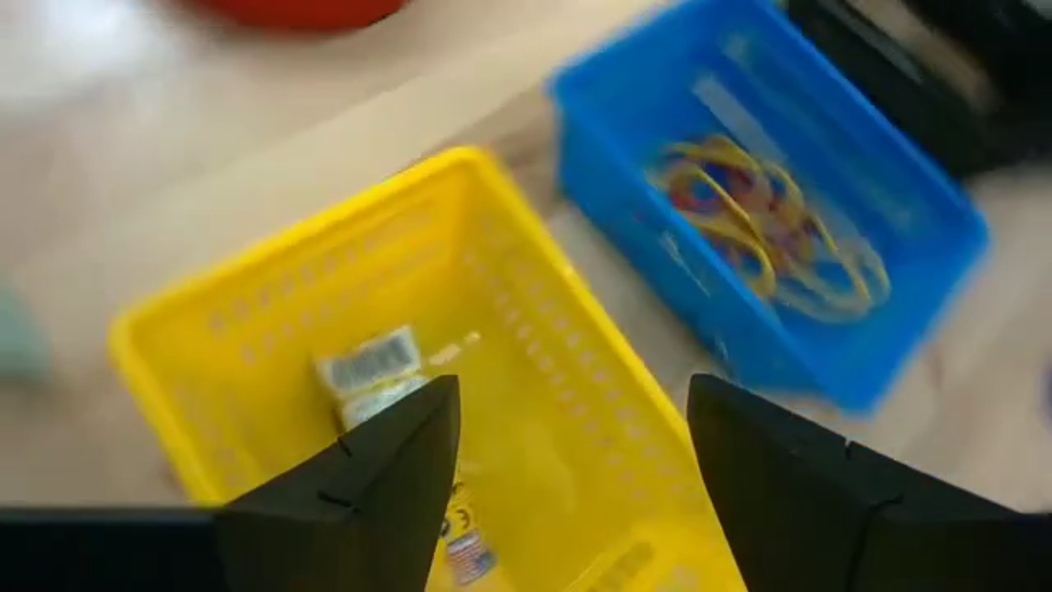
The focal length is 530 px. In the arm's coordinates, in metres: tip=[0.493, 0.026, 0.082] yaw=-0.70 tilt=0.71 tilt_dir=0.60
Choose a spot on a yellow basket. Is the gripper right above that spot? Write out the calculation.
Yellow basket: pixel (249, 331)
Spot straight below the gripper: (503, 433)
Gap right in the image ~ -0.081 m
Gap up in the image ~ 0.025 m
Image right, in the arm's axes = (cos(yaw), sin(yaw)) = (cos(-0.70), sin(-0.70)) = (0.765, -0.644)
Image up, in the arm's axes = (-sin(yaw), cos(yaw)) = (0.644, 0.765)
Move = gap right * image right + gap up * image up = -0.081 * (0.765, -0.644) + 0.025 * (0.644, 0.765) = (-0.046, 0.071) m
Goal = tip + move = (0.493, 0.026) + (-0.046, 0.071) = (0.447, 0.097) m
Length of the move = sqrt((-0.046)**2 + 0.071**2) = 0.085 m
Lined up (within 0.02 m)? 0.085 >= 0.02, so no
